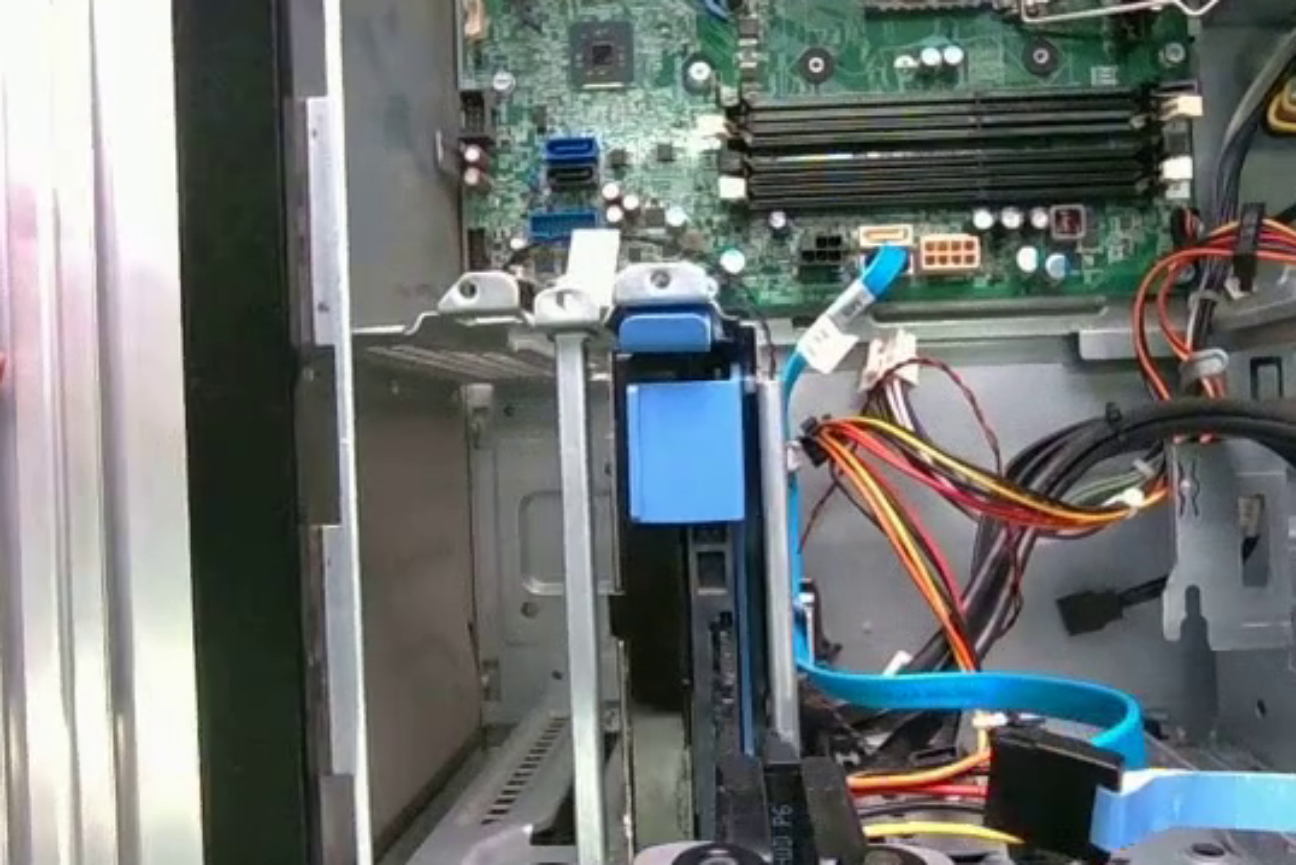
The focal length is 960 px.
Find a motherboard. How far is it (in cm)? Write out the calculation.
Pixel: (755, 56)
Endpoints: (461, 77), (1188, 77)
Span in the image = 1188 - 461 = 727 px
True span ≈ 24.4 cm
Depth = focal length * true span / span in the image = 960 * 24.4 / 727 = 32.2 cm
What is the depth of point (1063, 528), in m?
0.261
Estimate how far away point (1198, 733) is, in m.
0.324
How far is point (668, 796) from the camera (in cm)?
18.1
